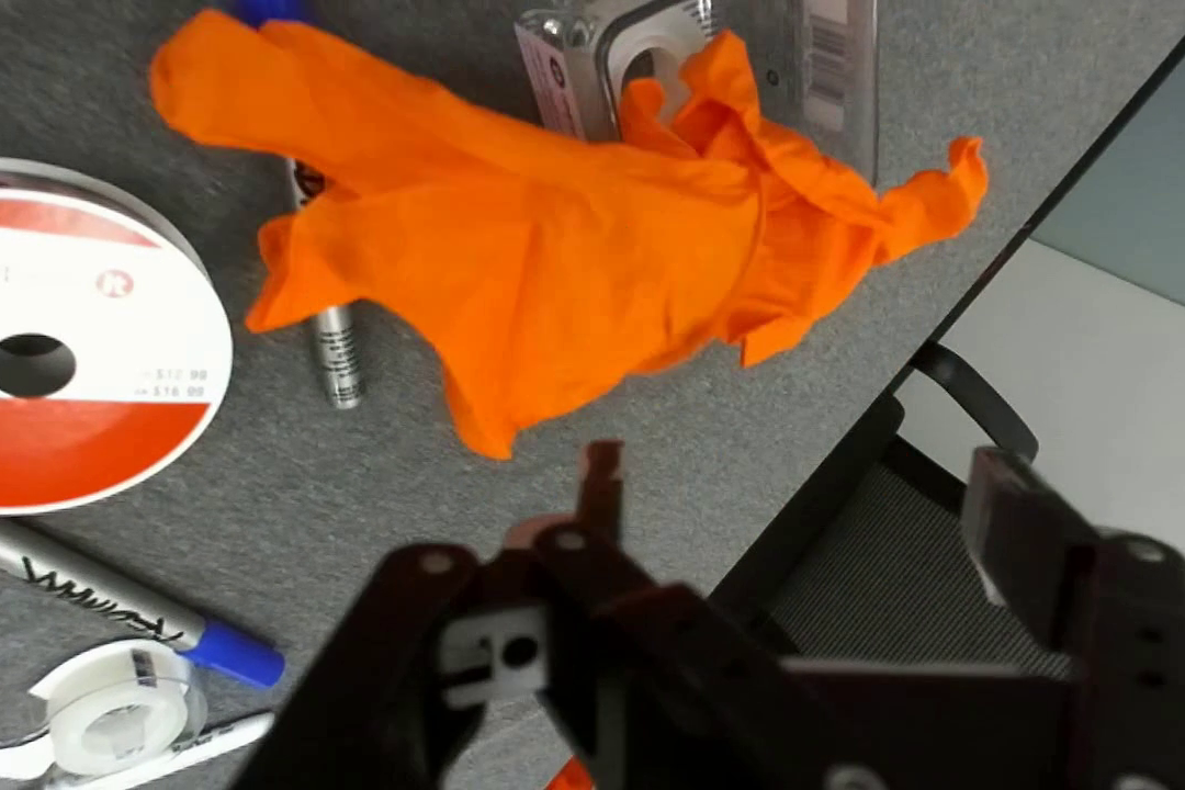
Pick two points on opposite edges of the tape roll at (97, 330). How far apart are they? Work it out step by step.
Real size ≈ 9.7 cm
Edges: (94, 179), (94, 499)
Size in the image = 499 - 179 = 320 px
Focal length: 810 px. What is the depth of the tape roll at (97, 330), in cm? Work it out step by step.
Depth = focal length * real size / size in the image = 810 * 9.7 / 320 = 24.6 cm
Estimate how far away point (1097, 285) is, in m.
1.822
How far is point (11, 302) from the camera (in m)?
0.213
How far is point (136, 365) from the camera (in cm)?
23.8
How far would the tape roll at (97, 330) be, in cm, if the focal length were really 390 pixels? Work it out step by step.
Depth = focal length * real size / size in the image = 390 * 9.7 / 320 = 11.8 cm
